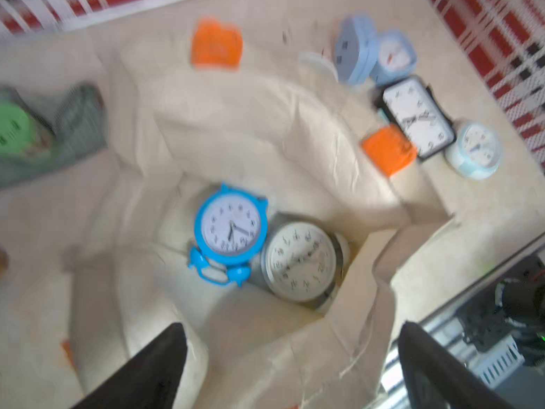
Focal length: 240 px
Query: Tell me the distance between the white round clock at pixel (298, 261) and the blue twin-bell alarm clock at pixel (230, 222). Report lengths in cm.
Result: Around 11.6 centimeters.
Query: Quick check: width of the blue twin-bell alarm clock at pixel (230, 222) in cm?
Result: The blue twin-bell alarm clock at pixel (230, 222): about 10.2 centimeters.
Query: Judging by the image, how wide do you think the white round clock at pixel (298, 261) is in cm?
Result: It measures about 10.9 centimeters.
